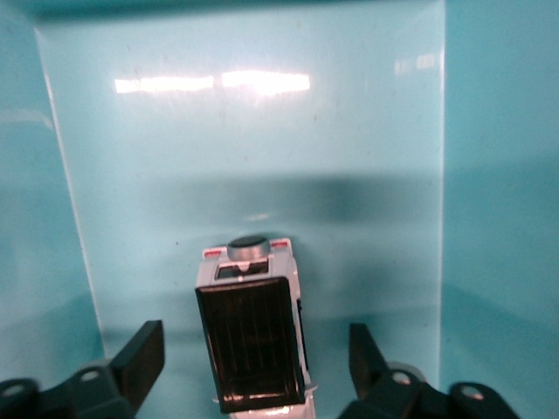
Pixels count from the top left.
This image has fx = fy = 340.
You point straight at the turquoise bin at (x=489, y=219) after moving 11.4 cm to the right and 5.5 cm up.
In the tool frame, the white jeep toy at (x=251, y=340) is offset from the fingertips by 0.3 cm to the left, 0.1 cm down and 0.5 cm back.
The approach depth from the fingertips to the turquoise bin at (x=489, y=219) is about 0.8 cm.
